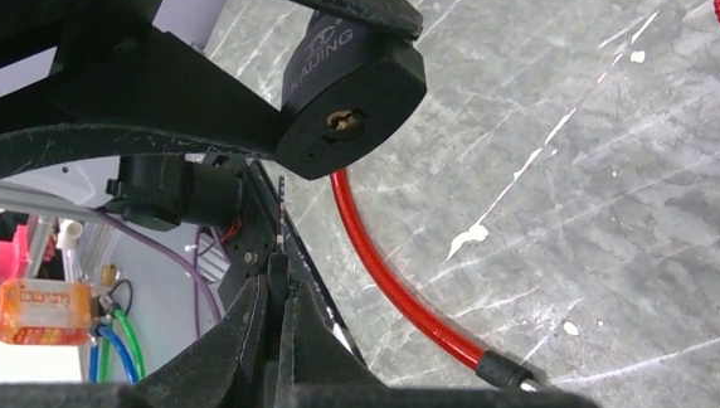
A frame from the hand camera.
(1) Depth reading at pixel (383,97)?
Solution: 0.172 m.
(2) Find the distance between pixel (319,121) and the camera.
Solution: 0.179 m.
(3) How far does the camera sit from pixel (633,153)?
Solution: 0.287 m.
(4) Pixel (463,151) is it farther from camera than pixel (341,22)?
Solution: Yes.
